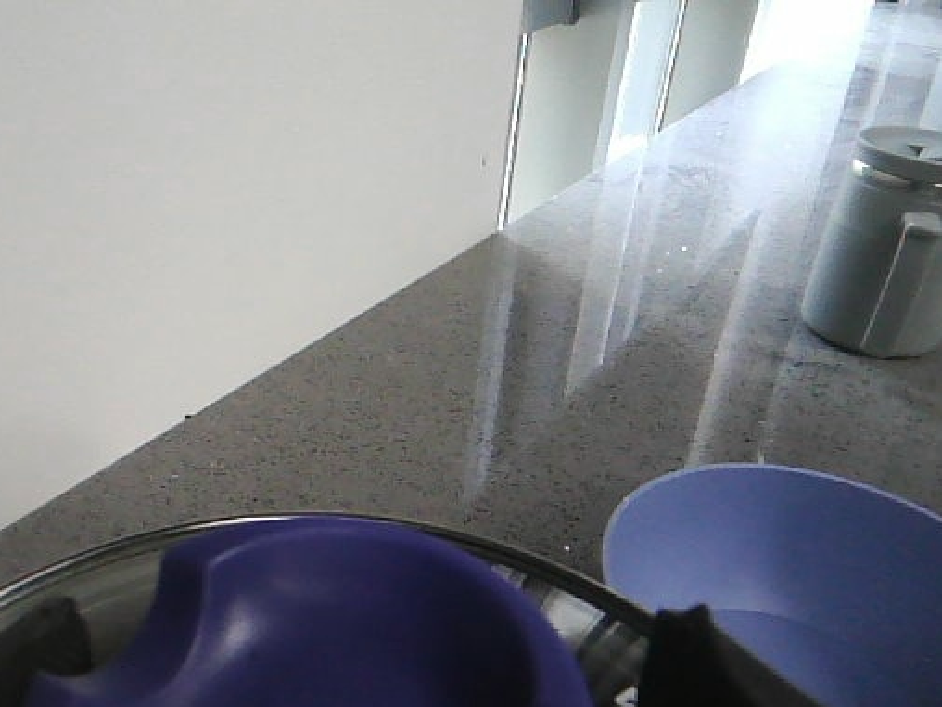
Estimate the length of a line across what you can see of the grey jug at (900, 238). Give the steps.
Physical size ≈ 14.0 cm
Edge pixels: (864, 354), (934, 132)
Size in the image = √((934 − 864)² + (354 − 132)²) = 233 px
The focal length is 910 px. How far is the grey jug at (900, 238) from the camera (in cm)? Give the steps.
Depth = focal length × physical size / size in the image = 910 × 14.0 / 233 = 54.7 cm
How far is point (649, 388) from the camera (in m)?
0.543
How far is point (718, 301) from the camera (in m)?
0.647
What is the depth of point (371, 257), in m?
0.594
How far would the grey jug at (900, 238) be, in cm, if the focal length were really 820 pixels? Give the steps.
Depth = focal length × physical size / size in the image = 820 × 14.0 / 233 = 49.3 cm
